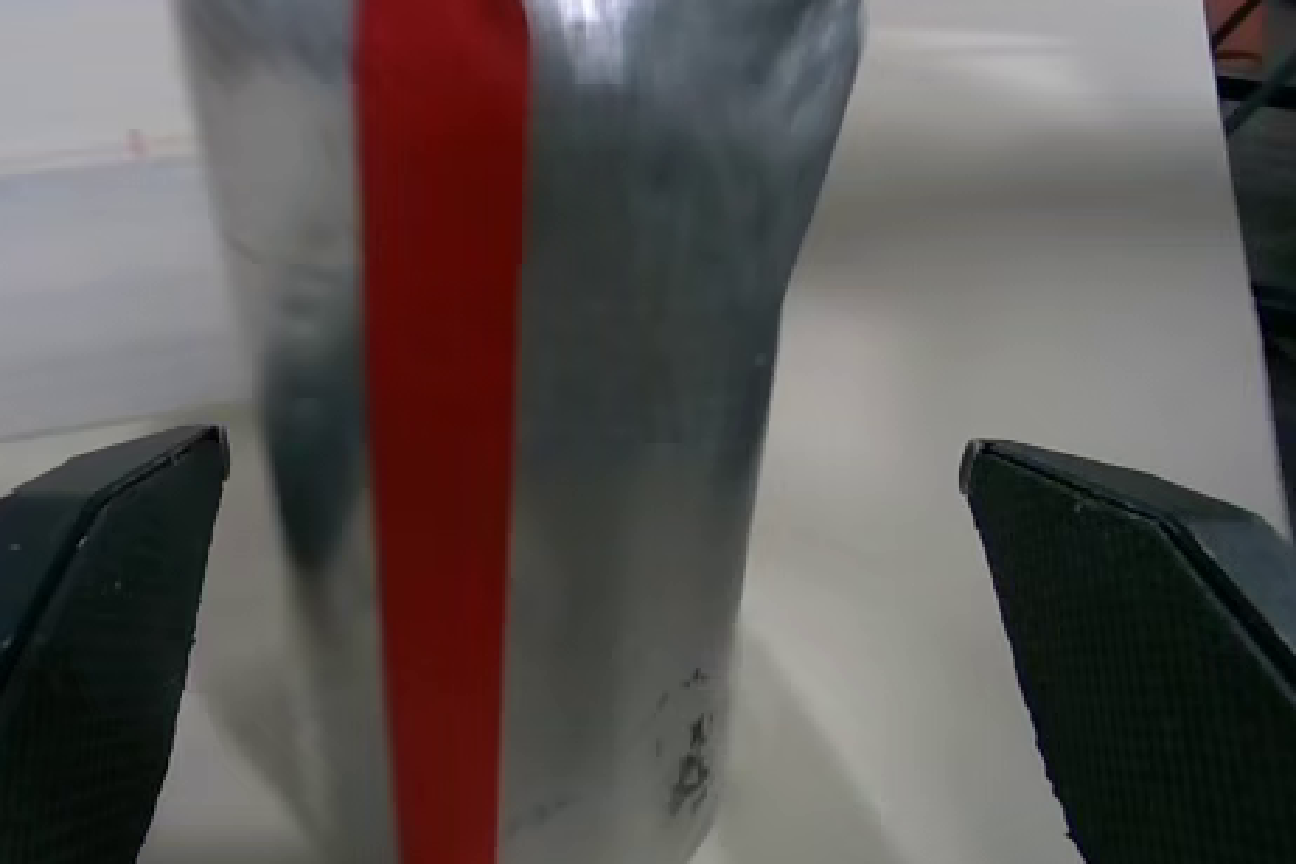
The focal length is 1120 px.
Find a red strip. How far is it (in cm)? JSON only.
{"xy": [444, 26], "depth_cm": 6.6}
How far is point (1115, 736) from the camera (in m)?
0.08
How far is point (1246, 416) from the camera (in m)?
0.22
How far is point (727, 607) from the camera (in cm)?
11.4
